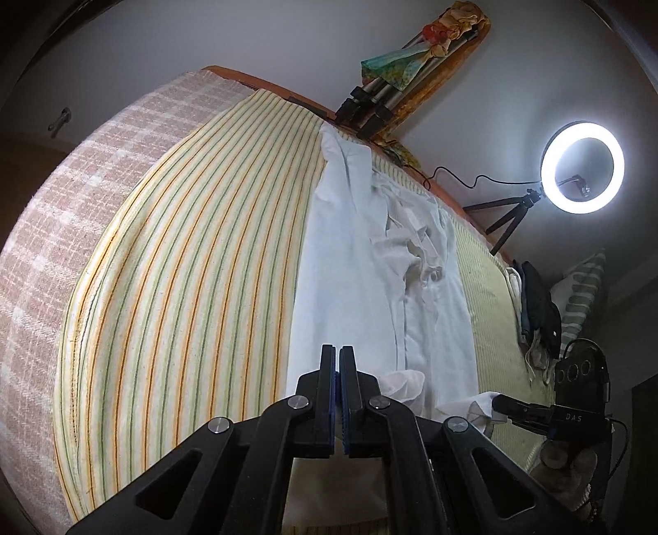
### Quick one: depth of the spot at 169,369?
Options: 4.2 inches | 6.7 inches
4.2 inches

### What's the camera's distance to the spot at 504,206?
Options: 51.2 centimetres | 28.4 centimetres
51.2 centimetres

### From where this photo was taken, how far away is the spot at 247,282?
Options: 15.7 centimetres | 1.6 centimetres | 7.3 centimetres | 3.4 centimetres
15.7 centimetres

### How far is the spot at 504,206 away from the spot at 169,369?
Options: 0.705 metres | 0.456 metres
0.705 metres

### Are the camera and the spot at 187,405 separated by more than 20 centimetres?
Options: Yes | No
No

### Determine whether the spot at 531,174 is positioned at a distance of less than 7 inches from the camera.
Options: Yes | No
No

